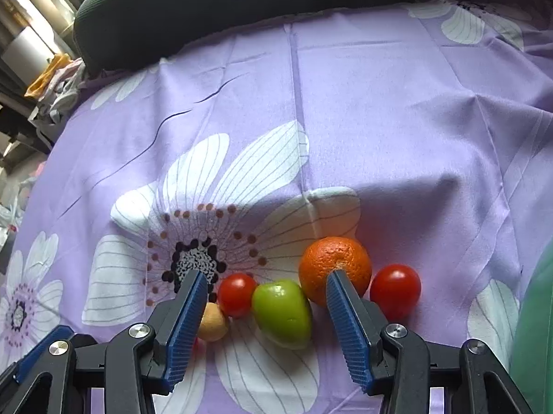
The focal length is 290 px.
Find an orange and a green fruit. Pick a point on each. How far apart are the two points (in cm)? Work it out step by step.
Orange: pixel (328, 253), depth: about 15.0 cm
Green fruit: pixel (282, 312), depth: about 15.0 cm
Offset in the image plane: about 4.2 cm
Depth offset = 15.0 - 15.0 = 0.0 cm
Total distance = sqrt(offset in the image plane^2 + depth offset^2) = sqrt(4.2^2 + 0.0^2) = 4.2 cm
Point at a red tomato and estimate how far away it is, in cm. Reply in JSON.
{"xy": [396, 285], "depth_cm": 13.7}
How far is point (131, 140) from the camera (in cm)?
33.5
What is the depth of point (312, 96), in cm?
25.3
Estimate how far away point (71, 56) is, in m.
0.85
